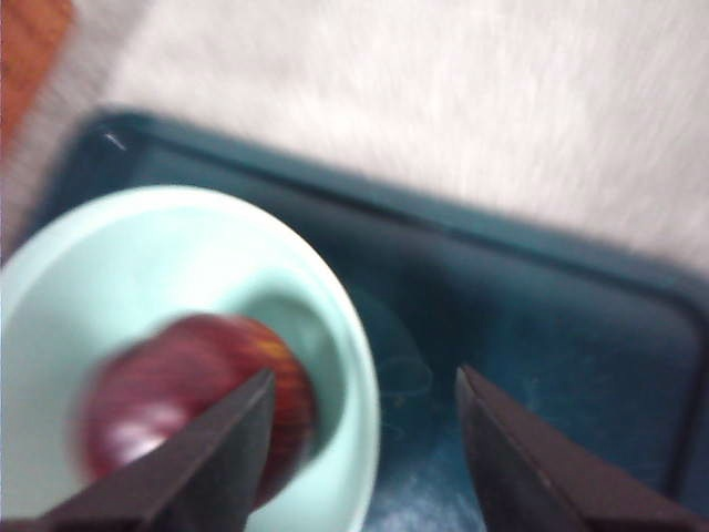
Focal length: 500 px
Input: Who's farther from the camera here, pixel (310, 47) or pixel (396, 343)?
Output: pixel (310, 47)
Input: Let me know the depth of pixel (49, 346).
Output: 157 mm
Input: Taking 60 mm as the threshold, is pixel (242, 408) beyond it from the camera? Return a boolean.
Output: true
Input: Depth reading at pixel (108, 328)?
Output: 168 mm
Input: depth from camera for pixel (171, 77)
Output: 223 mm
Input: Pixel (136, 416) — depth?
Output: 131 mm
